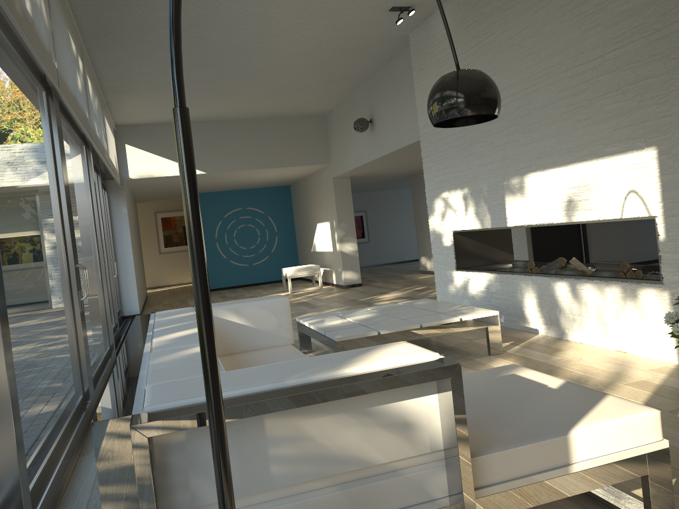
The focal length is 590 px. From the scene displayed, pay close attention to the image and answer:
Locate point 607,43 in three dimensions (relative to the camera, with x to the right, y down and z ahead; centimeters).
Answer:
(169, -128, 370)

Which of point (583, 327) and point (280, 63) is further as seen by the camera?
point (280, 63)

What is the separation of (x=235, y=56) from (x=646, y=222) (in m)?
6.49

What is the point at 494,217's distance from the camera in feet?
17.0

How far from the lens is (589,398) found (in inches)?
74.7

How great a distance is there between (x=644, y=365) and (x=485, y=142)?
238 cm

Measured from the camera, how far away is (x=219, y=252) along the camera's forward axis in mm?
13087

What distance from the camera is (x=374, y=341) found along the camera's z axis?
394 centimetres

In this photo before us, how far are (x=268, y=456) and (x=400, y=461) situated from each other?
352mm

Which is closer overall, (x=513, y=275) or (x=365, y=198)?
(x=513, y=275)

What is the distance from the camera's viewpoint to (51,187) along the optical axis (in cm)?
347

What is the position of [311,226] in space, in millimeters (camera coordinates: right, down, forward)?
(-564, -423, 12057)

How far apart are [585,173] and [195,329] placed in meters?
2.88

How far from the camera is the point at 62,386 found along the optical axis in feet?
10.2

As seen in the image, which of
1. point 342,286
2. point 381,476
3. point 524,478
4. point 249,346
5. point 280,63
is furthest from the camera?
point 342,286

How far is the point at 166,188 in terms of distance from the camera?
11309 millimetres

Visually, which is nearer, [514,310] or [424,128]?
[514,310]

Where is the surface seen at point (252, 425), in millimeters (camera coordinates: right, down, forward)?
(-203, 420, 1380)

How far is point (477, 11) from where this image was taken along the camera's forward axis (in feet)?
16.6

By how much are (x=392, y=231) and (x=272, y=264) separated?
3643mm

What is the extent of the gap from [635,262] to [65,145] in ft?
26.0

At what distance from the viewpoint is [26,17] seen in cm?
294

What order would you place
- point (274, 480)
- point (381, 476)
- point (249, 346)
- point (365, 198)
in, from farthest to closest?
point (365, 198), point (249, 346), point (381, 476), point (274, 480)
